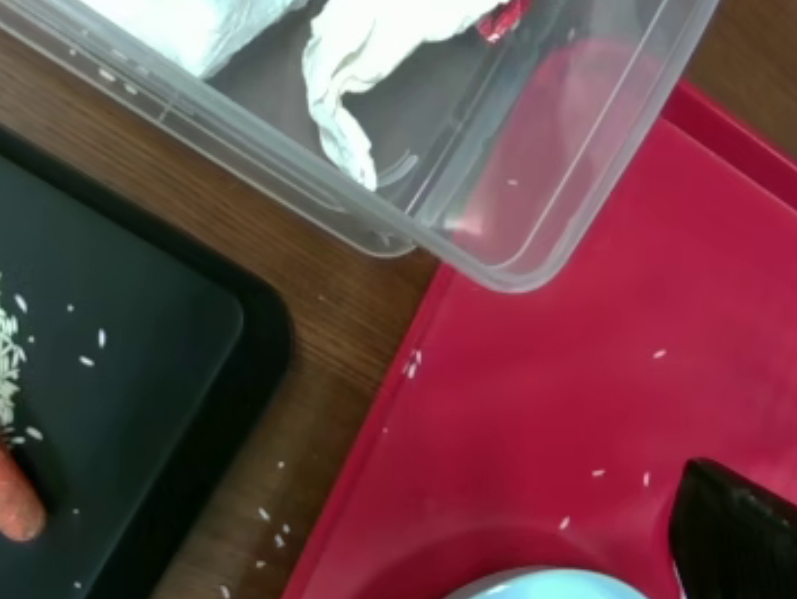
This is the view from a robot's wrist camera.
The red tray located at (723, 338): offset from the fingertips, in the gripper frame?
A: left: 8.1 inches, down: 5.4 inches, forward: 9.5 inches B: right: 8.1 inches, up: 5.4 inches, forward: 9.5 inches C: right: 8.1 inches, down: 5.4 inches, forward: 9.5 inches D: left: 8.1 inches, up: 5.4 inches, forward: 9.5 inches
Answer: C
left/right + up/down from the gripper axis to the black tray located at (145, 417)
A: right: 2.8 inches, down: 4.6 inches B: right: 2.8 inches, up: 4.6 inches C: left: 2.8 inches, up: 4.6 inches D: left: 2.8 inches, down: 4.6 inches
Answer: D
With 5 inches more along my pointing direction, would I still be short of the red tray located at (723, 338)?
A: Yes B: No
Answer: A
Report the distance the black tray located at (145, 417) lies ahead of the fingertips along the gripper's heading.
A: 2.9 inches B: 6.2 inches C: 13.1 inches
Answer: B
